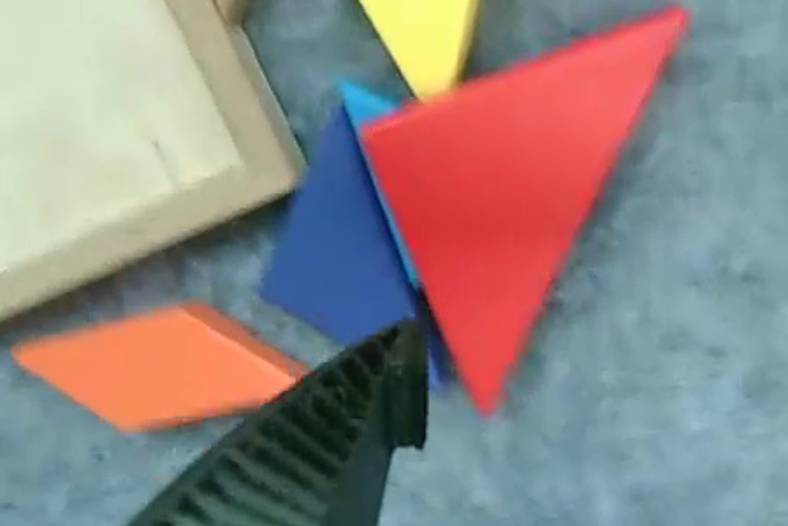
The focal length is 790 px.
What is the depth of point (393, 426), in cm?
11.1
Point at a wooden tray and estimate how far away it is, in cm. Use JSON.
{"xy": [88, 118], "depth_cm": 18.0}
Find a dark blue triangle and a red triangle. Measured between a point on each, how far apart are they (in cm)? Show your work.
Dark blue triangle: pixel (335, 273), depth ≈ 17.1 cm
Red triangle: pixel (489, 168), depth ≈ 15.3 cm
Gap in the image plane ≈ 4.0 cm
Depth gap = 17.1 − 15.3 = 1.8 cm
Distance = √(gap in the image plane² + depth gap²) = √(4.0² + 1.8²) = 4.4 cm
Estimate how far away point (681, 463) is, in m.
0.18
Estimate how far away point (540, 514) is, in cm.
18.5
